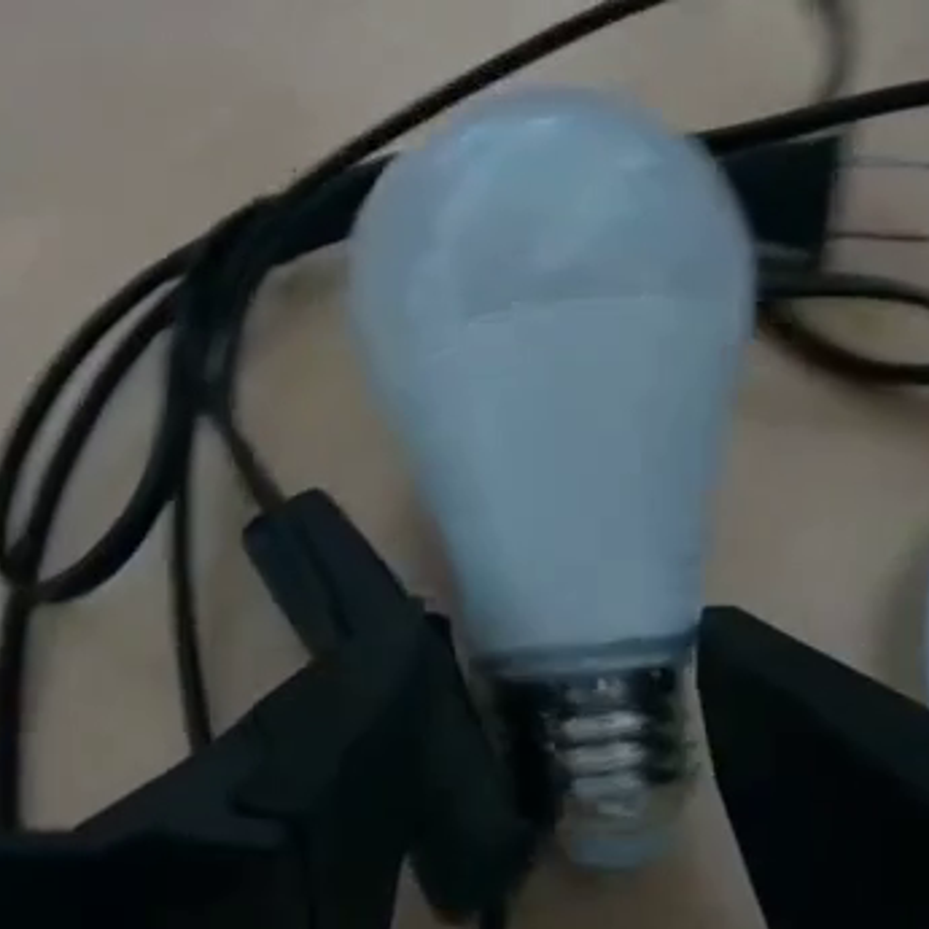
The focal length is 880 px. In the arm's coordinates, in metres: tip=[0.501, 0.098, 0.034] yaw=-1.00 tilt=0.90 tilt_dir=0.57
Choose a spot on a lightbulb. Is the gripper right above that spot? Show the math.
Lightbulb: pixel (547, 405)
Where the gripper would land: (556, 651)
Error right in the image ≈ 0.000 m
Error up in the image ≈ 0.029 m
Image right, in the arm's axes = (cos(yaw), sin(yaw)) = (cos(-1.00), sin(-1.00)) = (0.540, -0.841)
Image up, in the arm's axes = (-sin(yaw), cos(yaw)) = (0.841, 0.540)
Move = error right × image right + error up × image up = 0.000 × (0.540, -0.841) + 0.029 × (0.841, 0.540) = (0.024, 0.016) m
New position = tip + move = (0.501, 0.098) + (0.024, 0.016) = (0.525, 0.114) m
Distance to move = √(0.024² + 0.016²) = 0.029 m
Lined up (within 0.02 m)? 0.029 ≥ 0.02, so no
